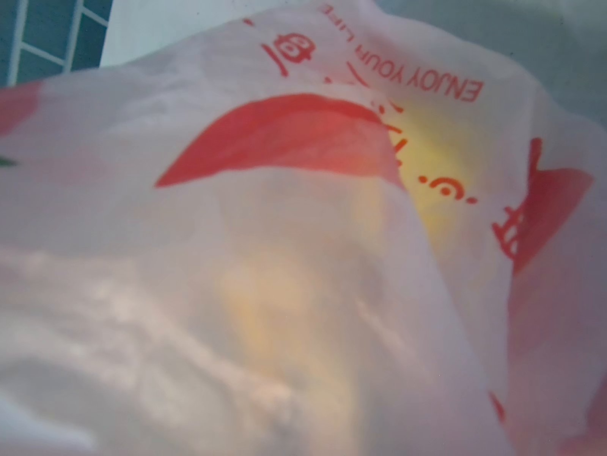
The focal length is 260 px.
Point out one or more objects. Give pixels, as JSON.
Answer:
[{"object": "plastic bag", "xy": [123, 244]}]

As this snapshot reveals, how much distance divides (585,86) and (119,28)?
1.380 ft

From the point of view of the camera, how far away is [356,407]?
64 mm

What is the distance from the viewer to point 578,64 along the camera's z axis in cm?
11.5

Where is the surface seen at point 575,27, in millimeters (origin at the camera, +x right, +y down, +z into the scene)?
(133, -93, 116)

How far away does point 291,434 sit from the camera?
6.3cm

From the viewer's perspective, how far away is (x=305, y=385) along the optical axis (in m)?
0.067

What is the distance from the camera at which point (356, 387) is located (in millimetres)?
67

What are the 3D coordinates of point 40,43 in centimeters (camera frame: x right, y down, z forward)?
(-30.0, -19.8, 33.3)

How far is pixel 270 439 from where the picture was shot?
62mm

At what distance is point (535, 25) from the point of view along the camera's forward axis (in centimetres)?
12.4

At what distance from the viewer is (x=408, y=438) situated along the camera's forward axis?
2.42 inches

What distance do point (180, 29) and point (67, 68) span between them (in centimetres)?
20.0
